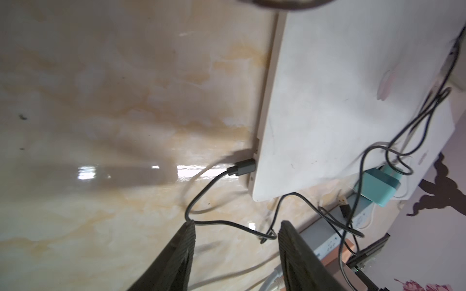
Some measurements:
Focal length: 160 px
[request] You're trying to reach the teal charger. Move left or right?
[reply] Measured against the claw, the teal charger lies right.
